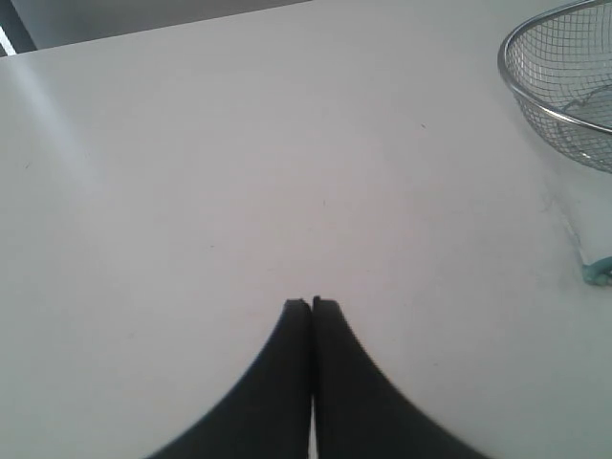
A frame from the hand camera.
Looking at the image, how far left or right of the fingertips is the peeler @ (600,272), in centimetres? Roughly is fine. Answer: right 17 cm
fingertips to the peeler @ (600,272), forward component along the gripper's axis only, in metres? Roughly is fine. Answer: 0.14 m
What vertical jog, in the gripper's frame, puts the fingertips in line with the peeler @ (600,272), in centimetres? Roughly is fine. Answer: down 6 cm
